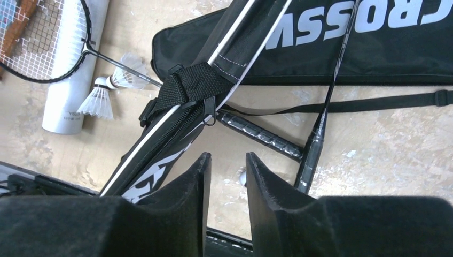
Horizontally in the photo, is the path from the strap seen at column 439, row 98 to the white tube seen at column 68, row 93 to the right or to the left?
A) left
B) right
A

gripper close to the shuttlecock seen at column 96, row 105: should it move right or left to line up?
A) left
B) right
A

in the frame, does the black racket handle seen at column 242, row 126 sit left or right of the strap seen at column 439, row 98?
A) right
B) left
B

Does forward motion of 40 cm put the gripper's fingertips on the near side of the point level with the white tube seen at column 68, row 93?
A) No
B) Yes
A

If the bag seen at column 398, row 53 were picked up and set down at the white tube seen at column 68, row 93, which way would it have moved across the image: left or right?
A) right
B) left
B

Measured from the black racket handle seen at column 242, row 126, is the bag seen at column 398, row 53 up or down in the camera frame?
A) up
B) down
A

